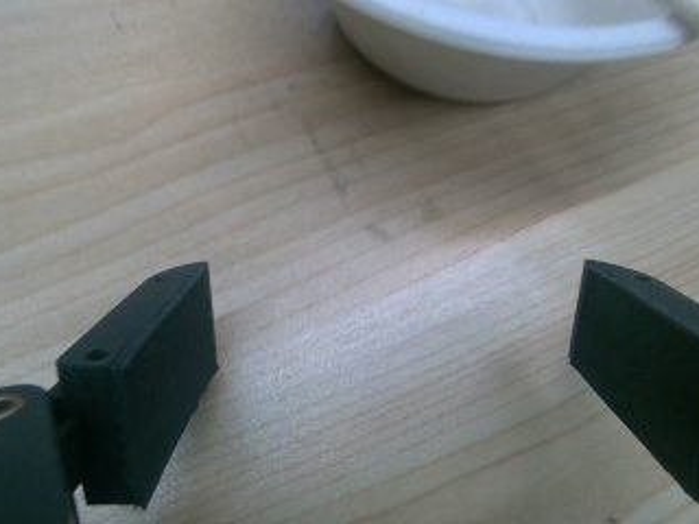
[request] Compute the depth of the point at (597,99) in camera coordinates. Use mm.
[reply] I'd estimate 167mm.
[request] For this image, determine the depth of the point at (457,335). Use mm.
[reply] Close to 127mm.
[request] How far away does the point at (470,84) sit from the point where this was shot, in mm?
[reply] Estimated at 142mm.
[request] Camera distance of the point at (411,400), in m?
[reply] About 0.119m from the camera.
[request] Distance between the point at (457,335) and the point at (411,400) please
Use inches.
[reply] Around 0.9in, point to point.
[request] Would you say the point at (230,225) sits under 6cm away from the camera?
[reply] No
